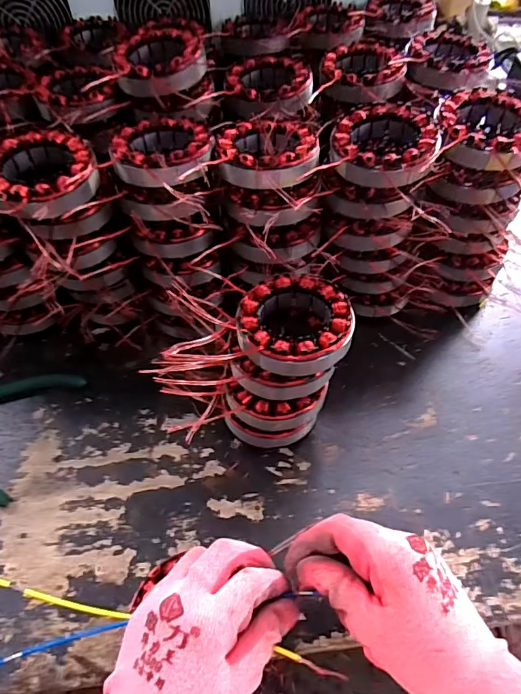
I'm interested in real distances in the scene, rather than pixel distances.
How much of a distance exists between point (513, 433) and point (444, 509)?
106 millimetres

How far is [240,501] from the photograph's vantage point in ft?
1.212

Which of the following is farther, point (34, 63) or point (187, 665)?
point (34, 63)

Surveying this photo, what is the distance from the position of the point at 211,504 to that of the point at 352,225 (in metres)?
0.271

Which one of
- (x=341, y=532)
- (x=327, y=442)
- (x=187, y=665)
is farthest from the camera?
(x=327, y=442)

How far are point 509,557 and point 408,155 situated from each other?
0.324 metres

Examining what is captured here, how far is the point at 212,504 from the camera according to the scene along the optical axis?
0.367m

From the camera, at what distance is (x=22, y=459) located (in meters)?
0.396

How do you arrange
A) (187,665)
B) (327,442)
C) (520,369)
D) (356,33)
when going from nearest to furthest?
(187,665), (327,442), (520,369), (356,33)

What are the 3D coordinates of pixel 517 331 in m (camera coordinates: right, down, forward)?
(0.276, -0.016, 0.474)

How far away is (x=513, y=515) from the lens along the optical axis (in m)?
0.359

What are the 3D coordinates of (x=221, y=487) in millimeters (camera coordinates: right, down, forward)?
(-33, 120, 375)

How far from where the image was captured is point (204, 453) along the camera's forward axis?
0.395m

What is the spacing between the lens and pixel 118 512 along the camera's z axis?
0.361m

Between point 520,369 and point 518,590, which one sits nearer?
point 518,590

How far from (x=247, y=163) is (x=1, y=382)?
1.055 ft

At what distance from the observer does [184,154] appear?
352mm

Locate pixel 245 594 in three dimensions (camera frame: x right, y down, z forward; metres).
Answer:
(-0.009, 0.141, 0.253)

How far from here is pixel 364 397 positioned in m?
0.432

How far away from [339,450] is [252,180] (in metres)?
0.244

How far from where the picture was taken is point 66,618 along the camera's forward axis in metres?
0.314

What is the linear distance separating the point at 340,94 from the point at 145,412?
37.5 cm

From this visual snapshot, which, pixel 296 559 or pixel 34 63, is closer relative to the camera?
pixel 296 559
